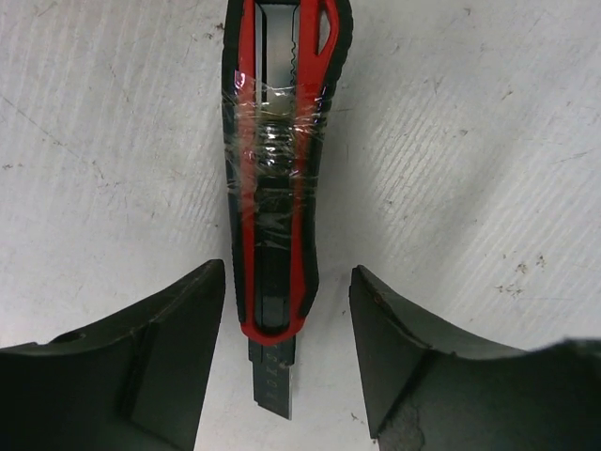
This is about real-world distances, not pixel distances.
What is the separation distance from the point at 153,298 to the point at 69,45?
0.303 ft

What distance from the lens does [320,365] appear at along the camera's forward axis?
0.547ft

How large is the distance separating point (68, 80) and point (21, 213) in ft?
0.189

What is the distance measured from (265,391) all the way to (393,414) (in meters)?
0.098

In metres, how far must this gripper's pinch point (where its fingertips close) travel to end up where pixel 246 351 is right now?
0.045

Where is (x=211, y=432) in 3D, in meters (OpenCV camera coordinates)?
(-0.043, 0.101, 0.183)

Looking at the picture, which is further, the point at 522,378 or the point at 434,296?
the point at 434,296

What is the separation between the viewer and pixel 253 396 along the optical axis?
0.169m

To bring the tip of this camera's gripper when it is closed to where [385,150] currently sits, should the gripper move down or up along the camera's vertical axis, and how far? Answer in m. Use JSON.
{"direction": "up", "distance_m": 0.046}

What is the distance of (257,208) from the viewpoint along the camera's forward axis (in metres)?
0.125

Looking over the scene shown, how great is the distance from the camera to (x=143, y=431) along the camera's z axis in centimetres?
7.7

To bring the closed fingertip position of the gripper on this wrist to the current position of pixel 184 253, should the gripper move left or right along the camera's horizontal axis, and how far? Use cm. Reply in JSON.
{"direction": "left", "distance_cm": 4.1}

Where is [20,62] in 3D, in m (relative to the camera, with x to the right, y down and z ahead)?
(-0.096, -0.058, 0.126)

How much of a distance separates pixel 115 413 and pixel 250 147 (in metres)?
0.081

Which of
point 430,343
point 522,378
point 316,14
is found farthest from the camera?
point 316,14

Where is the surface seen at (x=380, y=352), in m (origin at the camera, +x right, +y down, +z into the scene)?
(0.021, 0.031, 0.093)

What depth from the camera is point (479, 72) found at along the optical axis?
12.4 cm

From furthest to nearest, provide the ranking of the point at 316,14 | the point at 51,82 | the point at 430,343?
1. the point at 51,82
2. the point at 316,14
3. the point at 430,343

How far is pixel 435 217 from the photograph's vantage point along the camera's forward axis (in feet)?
0.464

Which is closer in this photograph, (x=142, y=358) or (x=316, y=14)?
(x=142, y=358)

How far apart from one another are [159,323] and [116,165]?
0.259 ft

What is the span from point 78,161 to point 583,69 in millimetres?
181

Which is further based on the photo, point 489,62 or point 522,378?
point 489,62

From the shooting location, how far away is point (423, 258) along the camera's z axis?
14.7cm

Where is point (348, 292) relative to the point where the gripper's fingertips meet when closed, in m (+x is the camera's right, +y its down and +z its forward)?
(0.026, 0.009, 0.004)

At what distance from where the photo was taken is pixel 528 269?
0.148 metres

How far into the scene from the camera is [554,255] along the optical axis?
0.146 m
